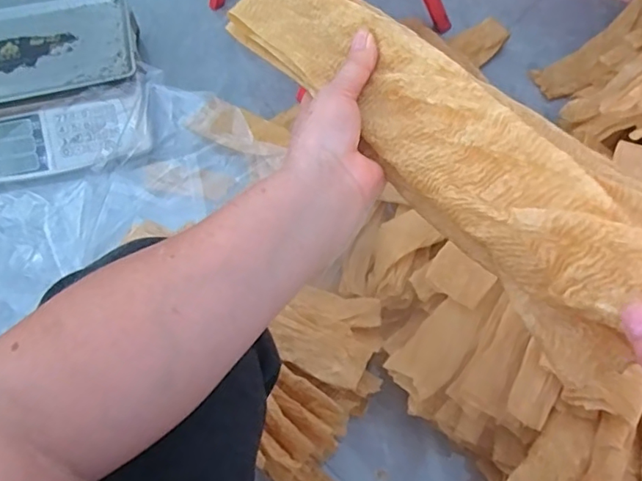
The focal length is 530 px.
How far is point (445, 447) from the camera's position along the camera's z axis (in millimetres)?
726

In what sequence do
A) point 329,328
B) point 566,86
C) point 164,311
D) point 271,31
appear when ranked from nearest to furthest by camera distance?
point 164,311 < point 271,31 < point 329,328 < point 566,86

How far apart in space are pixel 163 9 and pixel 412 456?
0.965 metres

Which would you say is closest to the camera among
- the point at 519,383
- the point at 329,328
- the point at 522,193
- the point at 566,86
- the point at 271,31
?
the point at 522,193

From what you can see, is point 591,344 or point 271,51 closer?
point 591,344

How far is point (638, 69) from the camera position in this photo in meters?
0.787

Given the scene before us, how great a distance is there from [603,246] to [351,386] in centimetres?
46.5

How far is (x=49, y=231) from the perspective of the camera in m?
0.844

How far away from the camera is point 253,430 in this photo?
1.259ft

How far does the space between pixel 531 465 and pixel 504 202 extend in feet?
1.401

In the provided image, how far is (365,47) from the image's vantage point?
36.3 cm

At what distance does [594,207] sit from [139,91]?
0.786 metres

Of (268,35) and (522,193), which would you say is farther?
(268,35)

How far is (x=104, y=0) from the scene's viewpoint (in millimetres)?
947

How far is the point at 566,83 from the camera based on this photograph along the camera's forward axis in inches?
39.45

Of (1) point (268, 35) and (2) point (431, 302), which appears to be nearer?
(1) point (268, 35)

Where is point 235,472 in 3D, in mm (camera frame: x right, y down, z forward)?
(-59, 153, 369)

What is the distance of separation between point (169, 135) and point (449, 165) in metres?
0.662

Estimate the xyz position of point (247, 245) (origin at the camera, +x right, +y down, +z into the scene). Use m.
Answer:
(-0.041, 0.002, 0.295)

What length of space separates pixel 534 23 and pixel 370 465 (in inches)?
36.71

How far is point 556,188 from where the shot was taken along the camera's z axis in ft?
0.949

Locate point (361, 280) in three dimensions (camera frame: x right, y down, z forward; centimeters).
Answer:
(5.8, 5.6, 80.4)

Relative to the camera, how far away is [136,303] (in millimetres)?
272
